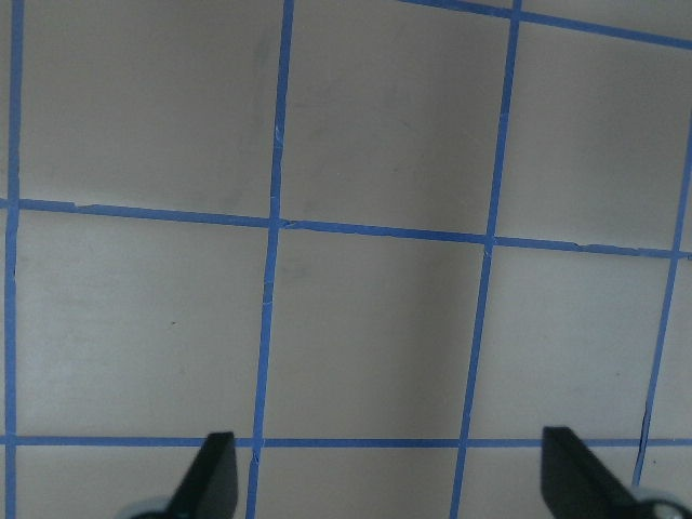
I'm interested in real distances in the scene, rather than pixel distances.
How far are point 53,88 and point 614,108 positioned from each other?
0.577 m

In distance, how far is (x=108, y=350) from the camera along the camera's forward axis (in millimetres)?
506

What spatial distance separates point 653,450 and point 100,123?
28.86 inches

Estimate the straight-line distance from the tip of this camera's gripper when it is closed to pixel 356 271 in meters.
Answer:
0.378

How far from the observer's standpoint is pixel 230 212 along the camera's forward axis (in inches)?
19.95

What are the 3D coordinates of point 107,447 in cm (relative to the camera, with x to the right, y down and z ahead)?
(-24.9, 19.4, 51.8)

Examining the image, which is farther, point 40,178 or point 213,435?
point 40,178

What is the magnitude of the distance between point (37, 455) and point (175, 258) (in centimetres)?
24.7

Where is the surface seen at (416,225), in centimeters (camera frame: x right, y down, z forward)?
(7.3, -3.7, 53.9)

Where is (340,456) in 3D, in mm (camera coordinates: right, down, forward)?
(-9, 220, 560)

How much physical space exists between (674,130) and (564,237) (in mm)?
176

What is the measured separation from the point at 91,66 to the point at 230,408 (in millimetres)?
363

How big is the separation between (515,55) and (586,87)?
90mm

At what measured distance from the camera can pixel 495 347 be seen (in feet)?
1.879

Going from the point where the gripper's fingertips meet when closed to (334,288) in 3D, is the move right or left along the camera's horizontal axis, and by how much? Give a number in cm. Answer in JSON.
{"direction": "left", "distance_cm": 2.6}

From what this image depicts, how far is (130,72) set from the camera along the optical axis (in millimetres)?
475

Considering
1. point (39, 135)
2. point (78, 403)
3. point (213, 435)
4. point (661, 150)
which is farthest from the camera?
point (661, 150)

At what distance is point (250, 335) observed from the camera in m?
0.526

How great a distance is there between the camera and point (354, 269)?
0.535 m

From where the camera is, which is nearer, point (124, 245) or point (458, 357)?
point (124, 245)

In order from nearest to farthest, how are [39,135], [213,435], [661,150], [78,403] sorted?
[213,435] → [39,135] → [78,403] → [661,150]

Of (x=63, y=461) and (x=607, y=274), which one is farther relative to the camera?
(x=607, y=274)

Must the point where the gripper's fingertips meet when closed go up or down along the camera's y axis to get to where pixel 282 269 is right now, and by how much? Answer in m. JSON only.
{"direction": "up", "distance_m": 0.047}

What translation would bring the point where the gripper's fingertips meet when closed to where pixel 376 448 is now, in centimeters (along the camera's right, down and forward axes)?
(2.0, 15.5, 40.6)

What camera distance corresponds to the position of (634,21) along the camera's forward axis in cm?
54.7

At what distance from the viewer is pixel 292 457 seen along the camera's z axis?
552mm

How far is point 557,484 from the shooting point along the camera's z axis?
0.135 metres
